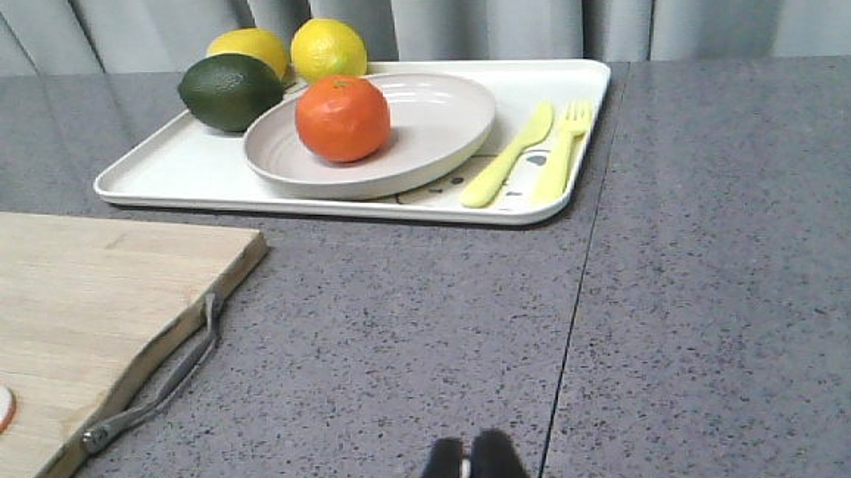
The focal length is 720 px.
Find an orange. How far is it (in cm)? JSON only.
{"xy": [342, 113], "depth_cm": 53.4}
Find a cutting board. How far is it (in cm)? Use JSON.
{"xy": [103, 294], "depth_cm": 44.0}
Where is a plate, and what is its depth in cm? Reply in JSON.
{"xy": [443, 113], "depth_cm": 61.5}
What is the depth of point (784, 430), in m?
0.319
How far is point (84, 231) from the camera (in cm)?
50.6
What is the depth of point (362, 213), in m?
0.499
